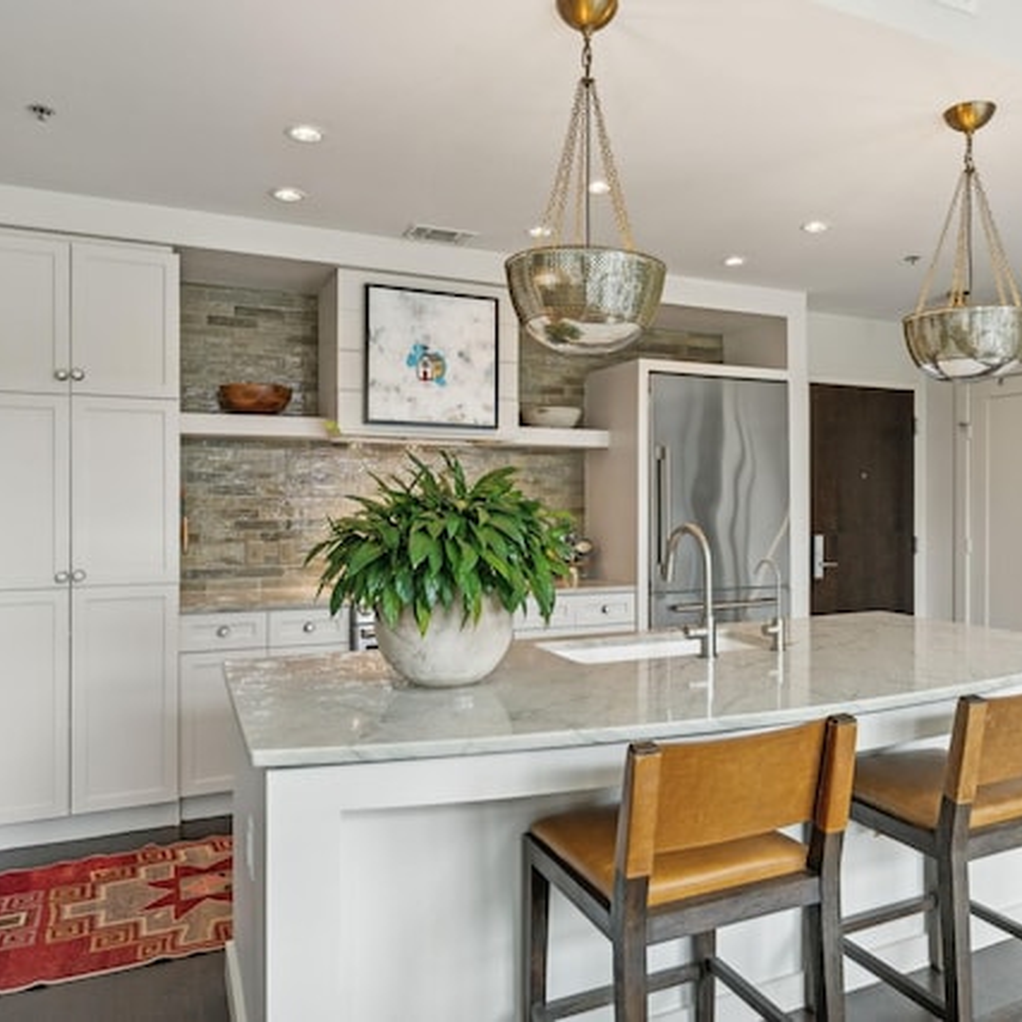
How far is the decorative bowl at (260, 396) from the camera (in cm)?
412.1
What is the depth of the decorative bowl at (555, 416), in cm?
481.2
